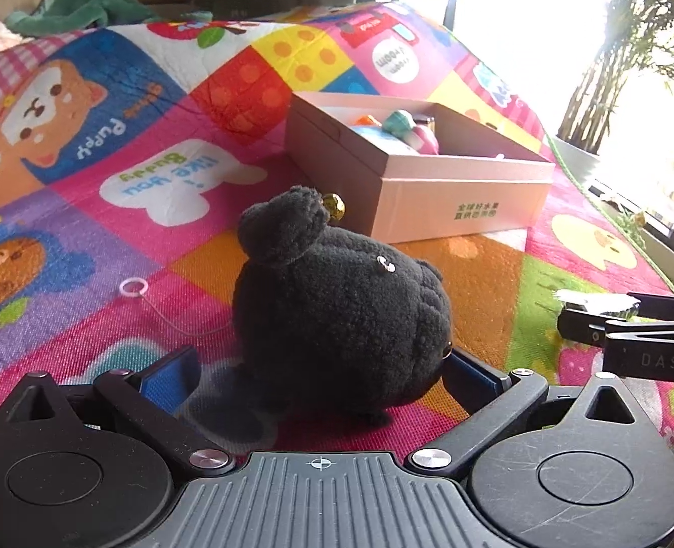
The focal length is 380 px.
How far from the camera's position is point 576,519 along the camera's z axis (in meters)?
0.041

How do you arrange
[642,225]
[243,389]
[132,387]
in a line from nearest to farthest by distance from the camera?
[132,387], [243,389], [642,225]

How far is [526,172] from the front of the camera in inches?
11.48

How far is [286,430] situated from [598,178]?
7.472 ft

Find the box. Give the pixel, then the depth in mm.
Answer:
(460, 197), 271 mm

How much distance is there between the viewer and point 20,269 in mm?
185

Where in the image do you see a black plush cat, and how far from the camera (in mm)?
(339, 308), 122 mm

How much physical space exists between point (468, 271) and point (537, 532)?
0.232 m

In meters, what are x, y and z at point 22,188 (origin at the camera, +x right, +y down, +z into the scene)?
(-0.305, -0.080, 0.266)

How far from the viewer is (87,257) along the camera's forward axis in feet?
0.686

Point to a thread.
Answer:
(134, 288)

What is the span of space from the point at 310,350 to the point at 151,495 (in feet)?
0.259

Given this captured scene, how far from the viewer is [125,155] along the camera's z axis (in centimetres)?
33.9

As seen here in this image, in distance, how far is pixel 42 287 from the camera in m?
0.177

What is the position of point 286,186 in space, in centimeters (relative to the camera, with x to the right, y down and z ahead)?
(-4.5, -7.7, 32.7)

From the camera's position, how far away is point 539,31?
180.5 cm

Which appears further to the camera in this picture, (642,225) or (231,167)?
(642,225)

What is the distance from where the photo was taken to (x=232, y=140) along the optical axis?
38.9 cm

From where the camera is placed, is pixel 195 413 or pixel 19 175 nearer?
pixel 195 413

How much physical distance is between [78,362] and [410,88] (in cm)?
50.5
